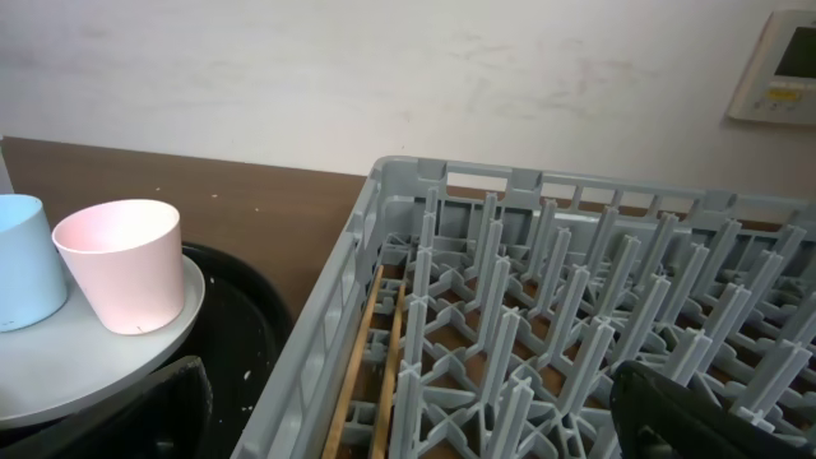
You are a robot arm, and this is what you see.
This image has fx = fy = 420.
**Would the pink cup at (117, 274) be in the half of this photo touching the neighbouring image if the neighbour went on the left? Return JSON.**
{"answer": "yes"}

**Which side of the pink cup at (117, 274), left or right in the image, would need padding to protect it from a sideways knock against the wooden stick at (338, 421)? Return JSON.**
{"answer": "right"}

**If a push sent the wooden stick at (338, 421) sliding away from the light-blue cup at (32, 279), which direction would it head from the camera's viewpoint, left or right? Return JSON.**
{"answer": "right"}

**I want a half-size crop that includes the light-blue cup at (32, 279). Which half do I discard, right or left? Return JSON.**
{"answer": "right"}

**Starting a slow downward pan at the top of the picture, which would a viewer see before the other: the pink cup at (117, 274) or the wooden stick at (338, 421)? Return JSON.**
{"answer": "the pink cup"}

